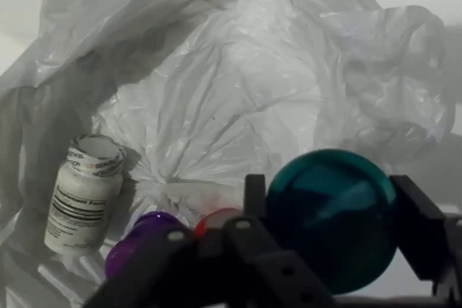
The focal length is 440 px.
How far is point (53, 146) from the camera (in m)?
0.32
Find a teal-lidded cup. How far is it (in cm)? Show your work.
Pixel: (334, 210)
Edge pixels: (286, 165), (390, 263)
Span in the image = sqrt((390 - 286)**2 + (263 - 165)**2) = 143 px
Actual span ~ 5.1 cm
Distance = focal length * actual span / span in the image = 440 * 5.1 / 143 = 15.7 cm
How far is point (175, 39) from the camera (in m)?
0.30
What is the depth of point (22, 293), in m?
0.31
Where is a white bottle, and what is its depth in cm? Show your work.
Pixel: (80, 204)
Edge pixels: (64, 255), (104, 136)
Span in the image = sqrt((104 - 64)**2 + (255 - 136)**2) = 126 px
Actual span ~ 9.1 cm
Distance = focal length * actual span / span in the image = 440 * 9.1 / 126 = 31.8 cm
